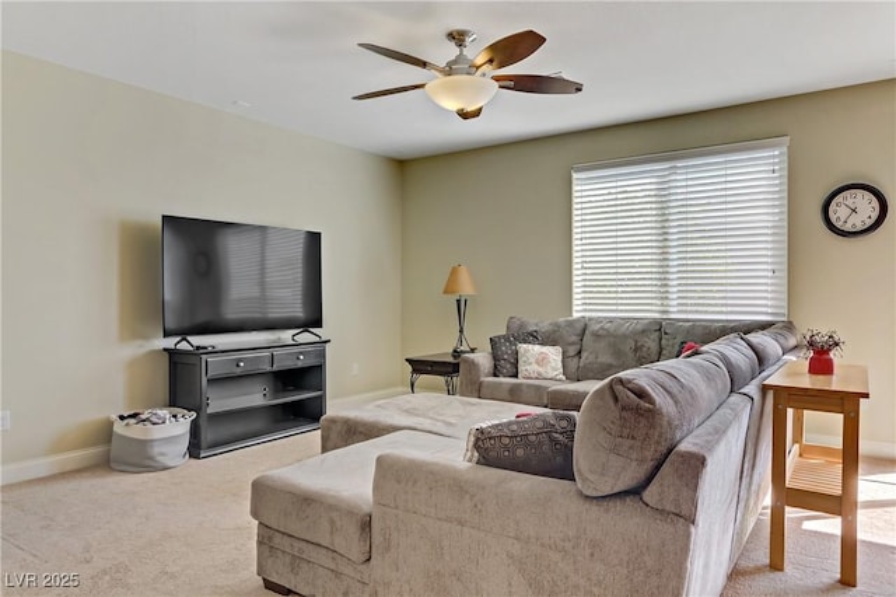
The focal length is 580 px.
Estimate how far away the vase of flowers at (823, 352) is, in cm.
271.7
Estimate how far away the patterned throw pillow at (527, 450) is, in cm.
175.3
